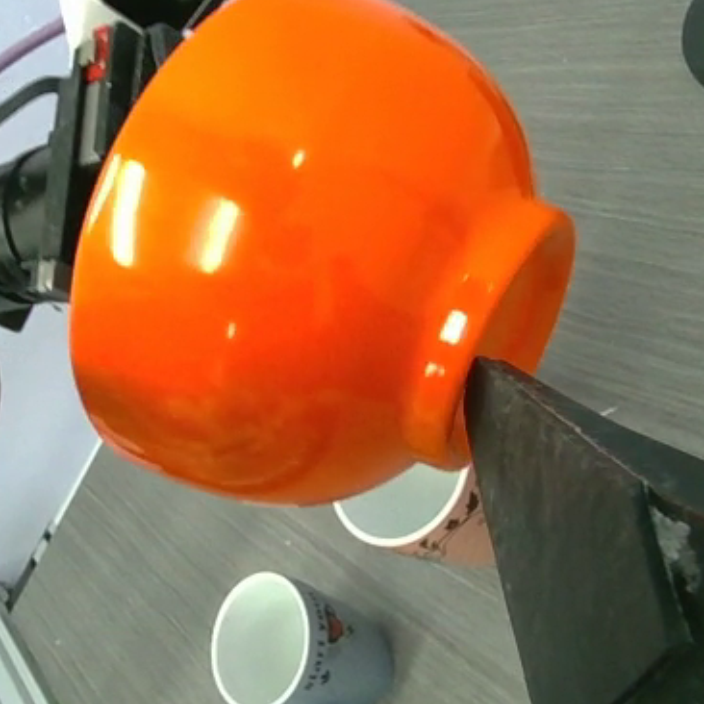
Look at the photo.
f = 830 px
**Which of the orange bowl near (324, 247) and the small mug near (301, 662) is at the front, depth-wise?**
the orange bowl

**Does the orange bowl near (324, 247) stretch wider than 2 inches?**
yes

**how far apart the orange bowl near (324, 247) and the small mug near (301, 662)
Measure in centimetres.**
~32.3 centimetres

